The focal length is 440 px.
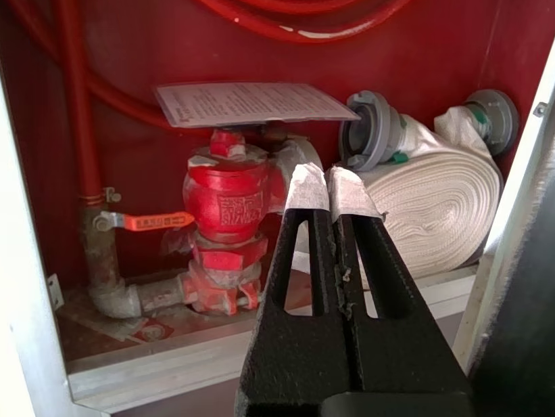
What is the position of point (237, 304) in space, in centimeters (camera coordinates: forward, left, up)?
(57.2, 5.1, -12.4)

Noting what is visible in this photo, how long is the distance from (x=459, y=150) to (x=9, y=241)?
0.552m

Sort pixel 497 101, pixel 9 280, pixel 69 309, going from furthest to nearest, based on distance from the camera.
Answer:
pixel 497 101
pixel 69 309
pixel 9 280

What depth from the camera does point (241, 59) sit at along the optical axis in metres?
0.557

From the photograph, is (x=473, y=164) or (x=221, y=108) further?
(x=473, y=164)

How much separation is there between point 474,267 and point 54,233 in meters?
0.623

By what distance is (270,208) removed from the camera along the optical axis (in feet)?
1.803

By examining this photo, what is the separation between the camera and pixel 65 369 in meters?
0.468

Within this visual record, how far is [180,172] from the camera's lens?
1.956ft

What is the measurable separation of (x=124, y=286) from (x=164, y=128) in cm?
20.2

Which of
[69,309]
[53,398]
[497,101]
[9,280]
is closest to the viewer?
[9,280]

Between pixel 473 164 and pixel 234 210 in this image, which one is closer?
pixel 234 210

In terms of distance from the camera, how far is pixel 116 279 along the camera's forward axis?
0.533m

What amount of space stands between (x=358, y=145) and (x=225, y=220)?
220 millimetres

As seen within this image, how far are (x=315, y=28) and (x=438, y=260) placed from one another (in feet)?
1.304

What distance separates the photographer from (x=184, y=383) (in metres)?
0.542

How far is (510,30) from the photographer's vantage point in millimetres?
656

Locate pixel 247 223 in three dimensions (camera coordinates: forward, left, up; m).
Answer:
(0.525, 0.035, -0.017)

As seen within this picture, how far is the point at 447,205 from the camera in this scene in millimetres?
646

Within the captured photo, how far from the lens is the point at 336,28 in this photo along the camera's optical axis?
513mm

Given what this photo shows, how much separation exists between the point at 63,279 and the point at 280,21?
43.9 cm

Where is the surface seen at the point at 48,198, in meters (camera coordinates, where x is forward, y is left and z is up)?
(0.545, 0.282, 0.013)

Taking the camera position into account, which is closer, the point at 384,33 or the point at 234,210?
the point at 234,210
